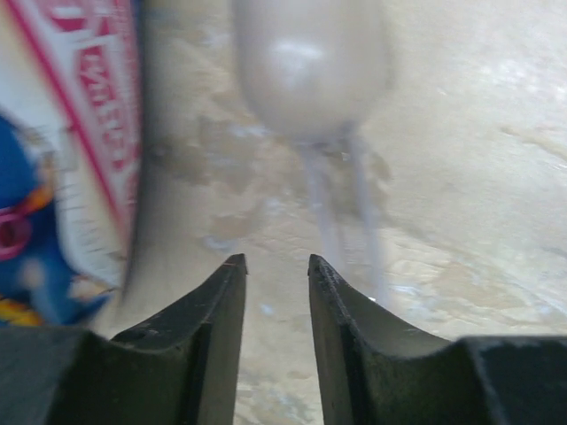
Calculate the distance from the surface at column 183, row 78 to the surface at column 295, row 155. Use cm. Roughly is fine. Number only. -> 7
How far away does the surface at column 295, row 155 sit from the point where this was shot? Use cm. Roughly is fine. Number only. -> 19
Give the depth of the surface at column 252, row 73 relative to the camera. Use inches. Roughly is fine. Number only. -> 7
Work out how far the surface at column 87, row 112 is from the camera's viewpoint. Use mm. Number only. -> 145
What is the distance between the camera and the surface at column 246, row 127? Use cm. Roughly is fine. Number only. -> 19
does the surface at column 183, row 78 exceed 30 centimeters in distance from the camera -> no
